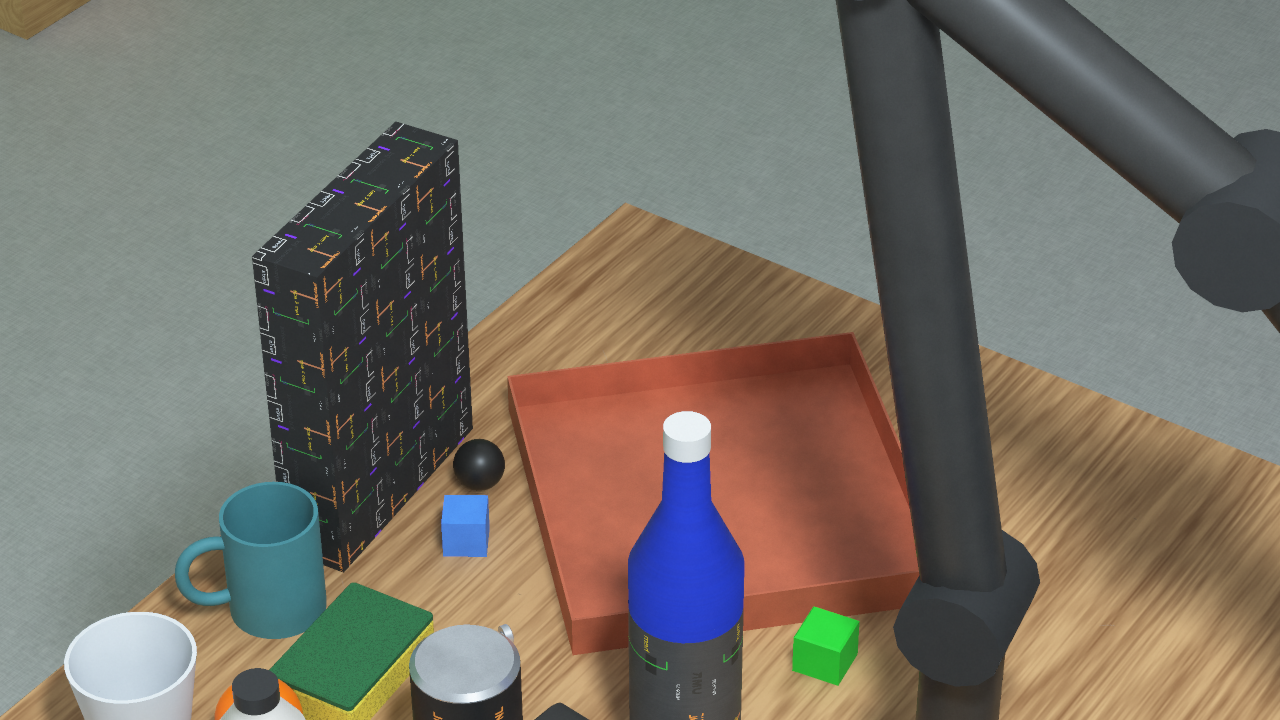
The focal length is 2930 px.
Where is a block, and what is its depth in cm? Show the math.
Position in the image: (465, 525)
Edge pixels: (465, 495), (465, 556)
Size in the image = 556 - 495 = 61 px
True size ≈ 4.5 cm
Distance = focal length · true size / size in the image = 2930 · 4.5 / 61 = 216.1 cm
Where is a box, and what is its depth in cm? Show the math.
Position in the image: (368, 336)
Edge pixels: (353, 161), (372, 540)
Size in the image = √((372 - 353)² + (540 - 161)²) = 379 px
True size ≈ 29.3 cm
Distance = focal length · true size / size in the image = 2930 · 29.3 / 379 = 226.5 cm
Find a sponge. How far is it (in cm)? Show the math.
Position in the image: (353, 654)
Edge pixels: (317, 618), (394, 690)
Size in the image = √((394 - 317)² + (690 - 618)²) = 105 px
True size ≈ 7.8 cm
Distance = focal length · true size / size in the image = 2930 · 7.8 / 105 = 217.7 cm
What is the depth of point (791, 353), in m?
2.35
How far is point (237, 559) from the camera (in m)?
2.08
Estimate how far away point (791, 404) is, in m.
2.33
